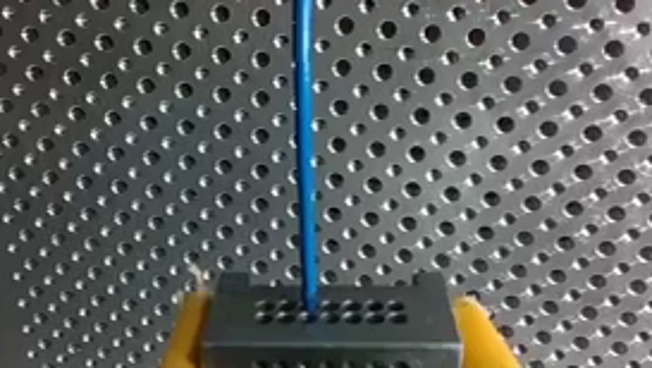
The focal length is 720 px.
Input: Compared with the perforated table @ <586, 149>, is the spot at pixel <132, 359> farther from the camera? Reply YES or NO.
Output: YES.
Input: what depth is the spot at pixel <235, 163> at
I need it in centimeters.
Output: Looks like 38.0 centimeters.
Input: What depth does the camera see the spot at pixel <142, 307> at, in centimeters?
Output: The spot at pixel <142, 307> sits about 43.3 centimeters away.
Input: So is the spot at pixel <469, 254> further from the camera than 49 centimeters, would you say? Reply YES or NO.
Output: NO.
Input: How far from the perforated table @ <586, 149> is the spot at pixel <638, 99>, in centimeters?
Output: Roughly 3.2 centimeters.
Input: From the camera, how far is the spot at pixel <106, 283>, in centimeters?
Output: It's roughly 42.9 centimeters from the lens.
